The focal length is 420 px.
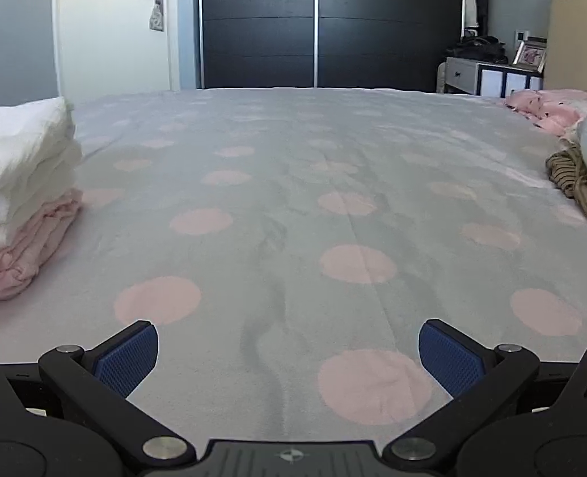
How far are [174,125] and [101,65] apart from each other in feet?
6.210

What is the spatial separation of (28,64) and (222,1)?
1.238 m

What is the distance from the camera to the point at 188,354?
27.7 cm

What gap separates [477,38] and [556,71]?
72.8cm

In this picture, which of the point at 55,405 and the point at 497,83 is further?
the point at 497,83

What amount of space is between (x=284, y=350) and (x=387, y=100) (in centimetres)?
122.8

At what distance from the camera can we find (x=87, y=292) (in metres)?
0.337

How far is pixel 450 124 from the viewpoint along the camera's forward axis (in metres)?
1.026

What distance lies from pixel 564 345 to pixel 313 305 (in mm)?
209

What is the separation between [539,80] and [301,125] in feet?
4.525

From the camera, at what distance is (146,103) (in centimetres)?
127.5

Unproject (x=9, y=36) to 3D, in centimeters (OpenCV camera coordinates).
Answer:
(-157.9, -110.8, 176.8)

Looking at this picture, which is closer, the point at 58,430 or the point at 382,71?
the point at 58,430

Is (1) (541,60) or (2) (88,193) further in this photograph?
(1) (541,60)

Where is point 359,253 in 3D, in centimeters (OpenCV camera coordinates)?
(6.5, 1.5, 41.2)

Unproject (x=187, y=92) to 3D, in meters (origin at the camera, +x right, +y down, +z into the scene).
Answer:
(-0.388, -0.531, 1.452)

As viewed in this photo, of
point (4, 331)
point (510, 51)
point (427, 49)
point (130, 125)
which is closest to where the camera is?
point (4, 331)

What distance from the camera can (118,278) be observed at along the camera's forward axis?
36.0 centimetres

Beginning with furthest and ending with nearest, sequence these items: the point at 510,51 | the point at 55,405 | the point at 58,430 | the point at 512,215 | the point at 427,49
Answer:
the point at 427,49
the point at 510,51
the point at 512,215
the point at 55,405
the point at 58,430

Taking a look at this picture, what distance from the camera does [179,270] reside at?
14.75 inches

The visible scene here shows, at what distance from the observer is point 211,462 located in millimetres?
57

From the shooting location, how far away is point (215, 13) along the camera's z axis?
89.38 inches

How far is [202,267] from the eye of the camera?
38.1 centimetres
